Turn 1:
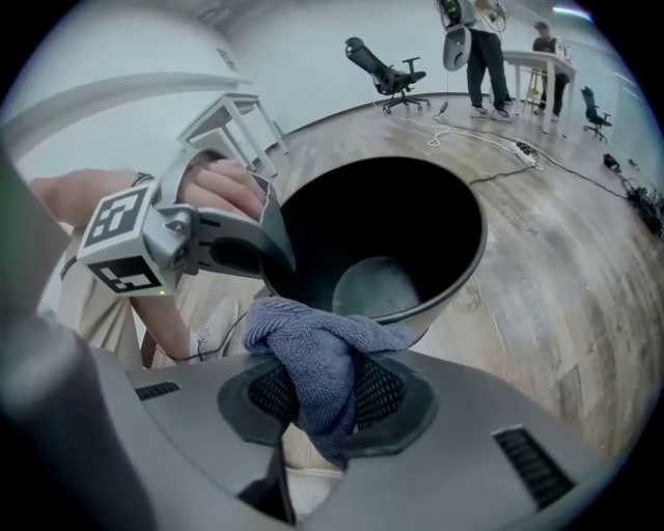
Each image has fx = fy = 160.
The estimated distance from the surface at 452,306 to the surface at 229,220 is 0.379 metres.
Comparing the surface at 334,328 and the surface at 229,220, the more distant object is the surface at 229,220.
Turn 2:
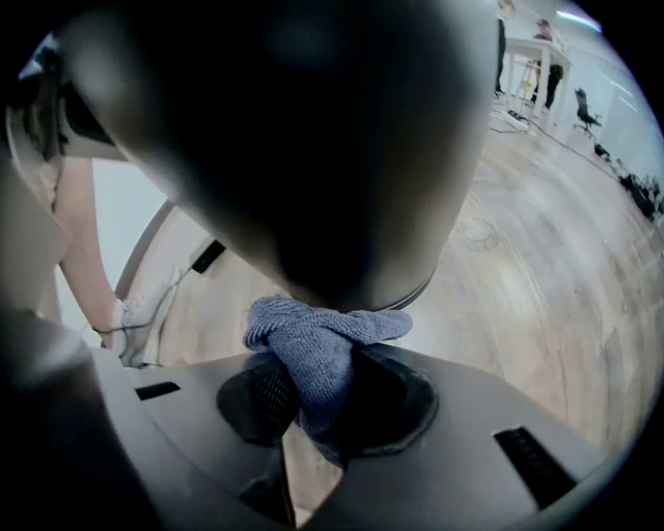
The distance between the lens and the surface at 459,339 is 0.121 metres.
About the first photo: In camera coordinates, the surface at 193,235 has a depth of 0.103 metres.
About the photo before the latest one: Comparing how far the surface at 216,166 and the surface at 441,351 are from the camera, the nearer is the surface at 216,166.
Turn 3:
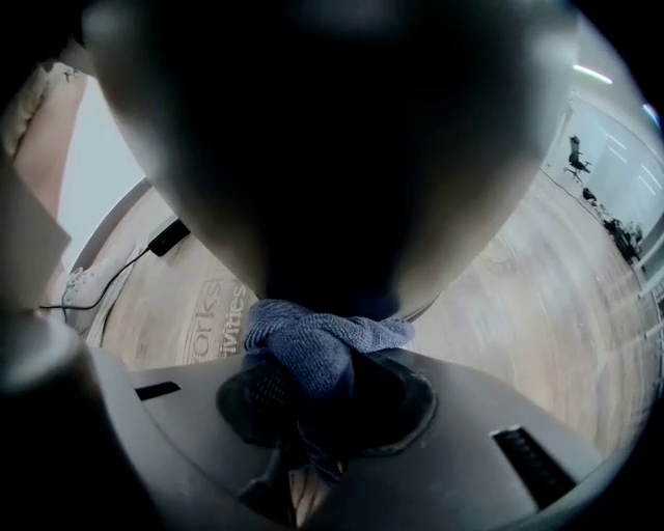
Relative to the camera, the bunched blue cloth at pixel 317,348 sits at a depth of 0.073 metres.
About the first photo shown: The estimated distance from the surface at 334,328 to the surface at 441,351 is 0.282 metres.
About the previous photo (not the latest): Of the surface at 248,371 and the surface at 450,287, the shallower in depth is the surface at 248,371.
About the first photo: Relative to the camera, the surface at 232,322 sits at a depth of 0.421 metres.
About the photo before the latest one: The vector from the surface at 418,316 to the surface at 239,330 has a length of 0.231 metres.
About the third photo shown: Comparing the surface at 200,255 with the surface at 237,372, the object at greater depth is the surface at 200,255.
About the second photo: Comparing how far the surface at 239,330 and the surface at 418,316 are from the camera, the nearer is the surface at 418,316.
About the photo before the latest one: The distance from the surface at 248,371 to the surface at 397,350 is 0.081 metres.
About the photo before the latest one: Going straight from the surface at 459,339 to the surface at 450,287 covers 0.055 metres.
